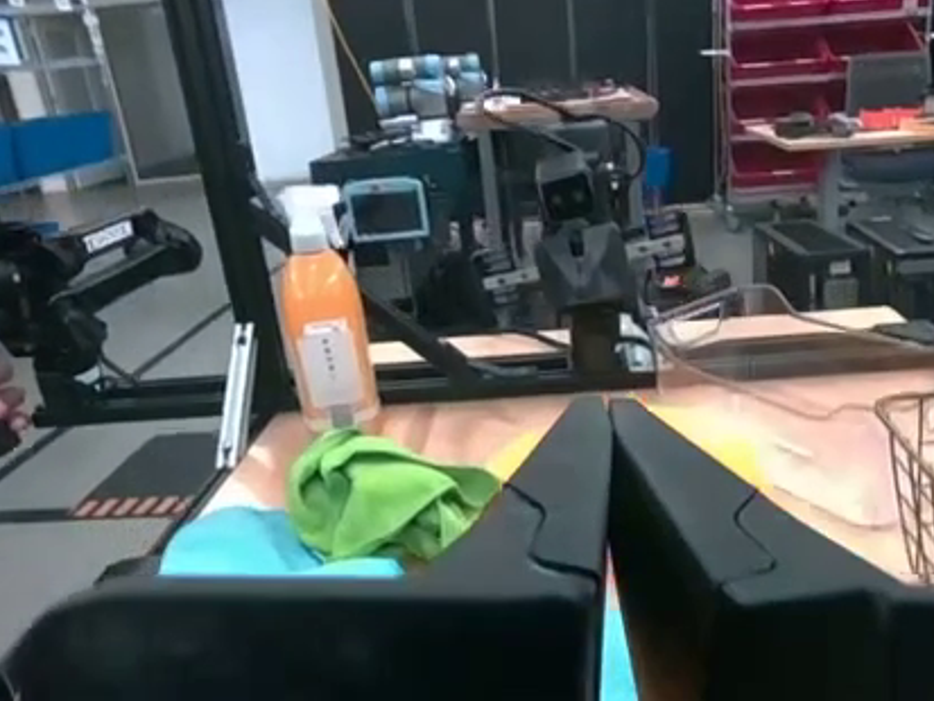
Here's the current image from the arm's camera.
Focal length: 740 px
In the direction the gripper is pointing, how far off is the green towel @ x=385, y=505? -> 338 mm
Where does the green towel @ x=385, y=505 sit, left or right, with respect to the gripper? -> left
